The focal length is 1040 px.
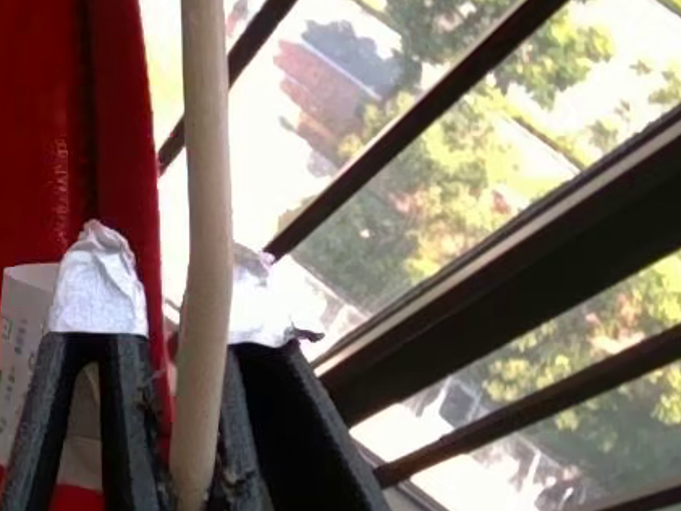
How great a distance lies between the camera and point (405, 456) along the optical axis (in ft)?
3.536

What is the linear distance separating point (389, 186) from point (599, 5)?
0.236 m

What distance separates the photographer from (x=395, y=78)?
2.694ft

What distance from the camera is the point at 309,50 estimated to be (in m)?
0.825

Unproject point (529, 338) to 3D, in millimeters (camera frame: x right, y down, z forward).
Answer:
(152, 72, 949)

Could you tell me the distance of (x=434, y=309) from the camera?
0.925m

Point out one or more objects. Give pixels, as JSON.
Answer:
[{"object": "hanger", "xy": [204, 211]}]

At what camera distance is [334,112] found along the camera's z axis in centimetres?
86.4

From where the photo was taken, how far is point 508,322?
3.025 feet

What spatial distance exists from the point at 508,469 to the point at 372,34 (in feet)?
1.603

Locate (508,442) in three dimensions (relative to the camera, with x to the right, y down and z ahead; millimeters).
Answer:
(150, 177, 1044)

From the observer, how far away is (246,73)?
33.62 inches

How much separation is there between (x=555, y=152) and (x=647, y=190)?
7.0 cm

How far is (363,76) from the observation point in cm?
82.9
